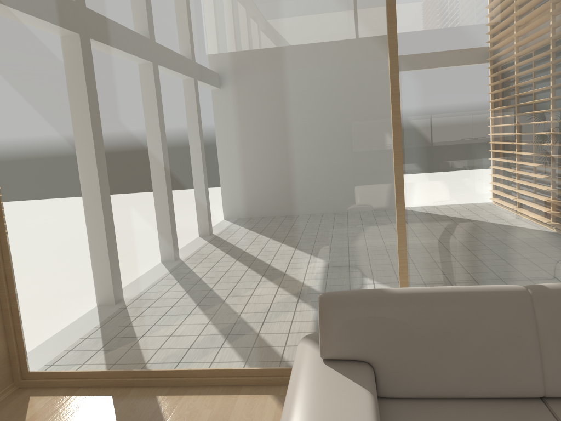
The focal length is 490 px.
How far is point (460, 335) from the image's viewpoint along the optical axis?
2.01 m

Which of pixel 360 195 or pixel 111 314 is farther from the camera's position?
pixel 111 314

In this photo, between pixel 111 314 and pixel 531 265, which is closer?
pixel 531 265

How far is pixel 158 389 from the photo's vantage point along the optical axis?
125 inches

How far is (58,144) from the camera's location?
3.07 meters

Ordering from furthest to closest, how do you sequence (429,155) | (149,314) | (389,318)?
(149,314) > (429,155) > (389,318)

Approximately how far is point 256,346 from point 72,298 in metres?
1.26

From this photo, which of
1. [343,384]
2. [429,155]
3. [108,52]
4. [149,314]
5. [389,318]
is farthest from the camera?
[149,314]

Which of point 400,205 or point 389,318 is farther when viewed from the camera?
point 400,205

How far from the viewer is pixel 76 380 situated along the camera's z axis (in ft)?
10.8

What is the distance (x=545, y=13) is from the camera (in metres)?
2.58

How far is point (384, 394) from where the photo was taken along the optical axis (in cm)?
202

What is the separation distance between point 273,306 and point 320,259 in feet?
1.39

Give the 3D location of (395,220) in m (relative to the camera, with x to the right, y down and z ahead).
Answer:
(0.68, 0.06, 2.87)

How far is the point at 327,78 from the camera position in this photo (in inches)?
110

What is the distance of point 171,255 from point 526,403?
2.08 metres

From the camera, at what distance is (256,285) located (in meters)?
3.04

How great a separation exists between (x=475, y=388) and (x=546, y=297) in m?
0.48

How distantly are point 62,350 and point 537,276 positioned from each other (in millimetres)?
3051

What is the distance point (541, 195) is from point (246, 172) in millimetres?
1688

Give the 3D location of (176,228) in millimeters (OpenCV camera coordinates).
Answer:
(-656, 112, 3055)

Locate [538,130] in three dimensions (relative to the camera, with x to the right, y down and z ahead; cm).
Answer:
(142, -44, 267)

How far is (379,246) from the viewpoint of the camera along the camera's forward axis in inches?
114
